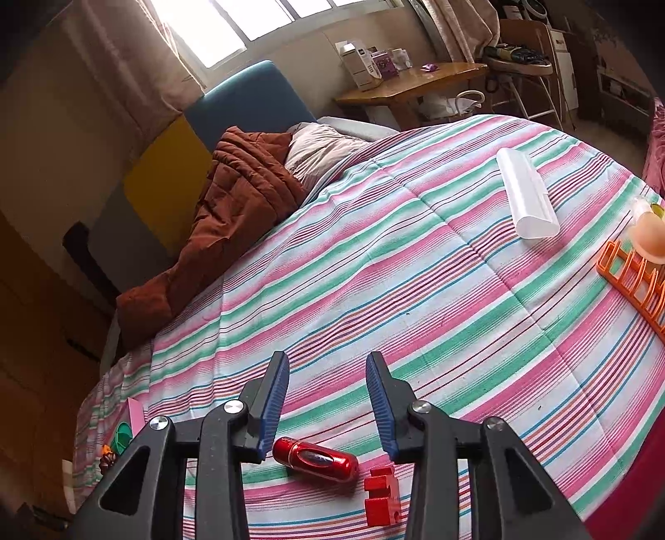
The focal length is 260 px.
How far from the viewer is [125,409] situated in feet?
1.039

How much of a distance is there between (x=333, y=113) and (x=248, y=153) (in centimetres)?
74.4

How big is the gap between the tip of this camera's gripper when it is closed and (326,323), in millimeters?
132

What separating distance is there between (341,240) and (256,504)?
1.043 feet

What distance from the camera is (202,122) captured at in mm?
674

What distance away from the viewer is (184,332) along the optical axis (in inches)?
15.29

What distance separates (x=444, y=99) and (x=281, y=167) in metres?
0.695

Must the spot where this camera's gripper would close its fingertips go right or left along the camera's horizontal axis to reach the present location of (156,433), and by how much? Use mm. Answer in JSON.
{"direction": "left", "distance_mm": 55}

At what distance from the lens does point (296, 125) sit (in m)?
0.741

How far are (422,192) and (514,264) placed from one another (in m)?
0.164

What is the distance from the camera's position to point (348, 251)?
0.312 metres

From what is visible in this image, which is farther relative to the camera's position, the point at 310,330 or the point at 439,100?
the point at 439,100

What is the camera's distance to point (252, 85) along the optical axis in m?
0.651

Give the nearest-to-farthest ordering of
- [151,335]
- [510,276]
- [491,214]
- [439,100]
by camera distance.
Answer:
[510,276]
[491,214]
[151,335]
[439,100]

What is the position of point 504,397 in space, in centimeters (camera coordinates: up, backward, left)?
(-7.7, -14.0, -12.8)

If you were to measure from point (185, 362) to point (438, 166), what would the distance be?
486 millimetres

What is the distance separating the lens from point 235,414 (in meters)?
0.072

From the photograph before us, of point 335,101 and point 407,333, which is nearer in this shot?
point 407,333

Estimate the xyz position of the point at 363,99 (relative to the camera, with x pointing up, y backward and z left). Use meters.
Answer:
(0.658, -0.696, -0.124)

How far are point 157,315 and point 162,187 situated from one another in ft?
2.005

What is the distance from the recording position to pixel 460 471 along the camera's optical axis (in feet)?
0.411

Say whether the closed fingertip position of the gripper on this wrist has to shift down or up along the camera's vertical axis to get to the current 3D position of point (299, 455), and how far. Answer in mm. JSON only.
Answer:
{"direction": "down", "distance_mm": 91}

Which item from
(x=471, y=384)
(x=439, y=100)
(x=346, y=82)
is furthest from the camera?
(x=346, y=82)

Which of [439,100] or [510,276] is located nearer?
[510,276]

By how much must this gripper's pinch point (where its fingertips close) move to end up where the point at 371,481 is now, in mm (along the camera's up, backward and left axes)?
(-84, 2, -27)

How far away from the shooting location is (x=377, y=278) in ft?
0.869

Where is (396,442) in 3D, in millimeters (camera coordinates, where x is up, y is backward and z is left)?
(-46, -65, -21)
